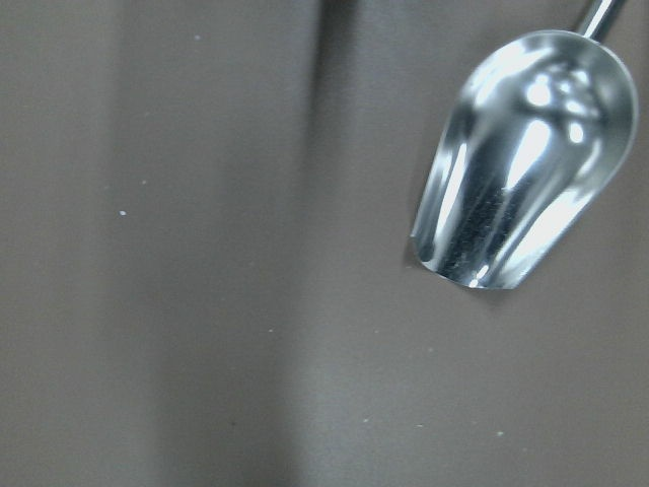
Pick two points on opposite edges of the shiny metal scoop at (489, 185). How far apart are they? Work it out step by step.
Real size ≈ 15.4 cm
Endpoints: (423, 263), (608, 48)
Size in pixels = √((608 - 423)² + (263 - 48)²) = 284 px
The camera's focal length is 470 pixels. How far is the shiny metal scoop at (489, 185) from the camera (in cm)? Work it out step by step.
Depth = focal length · real size / size in pixels = 470 · 15.4 / 284 = 25.5 cm
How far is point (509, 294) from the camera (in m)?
0.294
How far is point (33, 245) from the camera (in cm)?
29.6
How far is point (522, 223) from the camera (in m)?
0.272
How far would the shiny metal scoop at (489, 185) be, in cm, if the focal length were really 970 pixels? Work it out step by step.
Depth = focal length · real size / size in pixels = 970 · 15.4 / 284 = 52.6 cm
